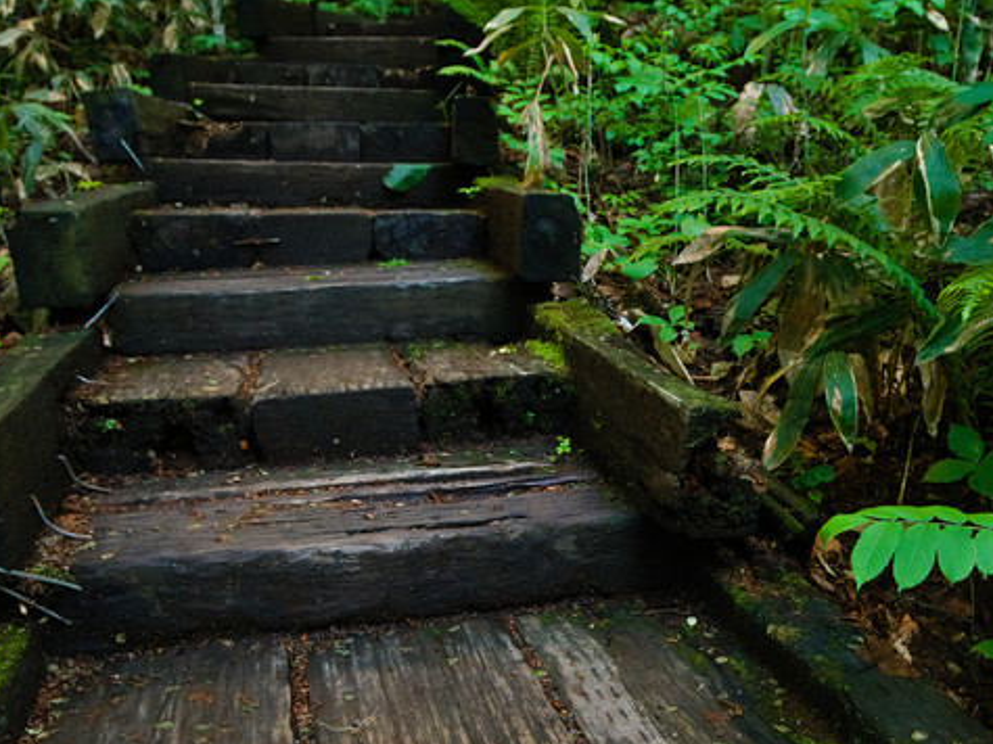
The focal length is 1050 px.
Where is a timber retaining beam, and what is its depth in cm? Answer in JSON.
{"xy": [651, 427], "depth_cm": 166.4}
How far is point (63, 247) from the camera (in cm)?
193.1
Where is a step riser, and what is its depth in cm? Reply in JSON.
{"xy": [377, 571], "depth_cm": 164.2}
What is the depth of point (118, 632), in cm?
156.4
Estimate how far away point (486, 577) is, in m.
1.692
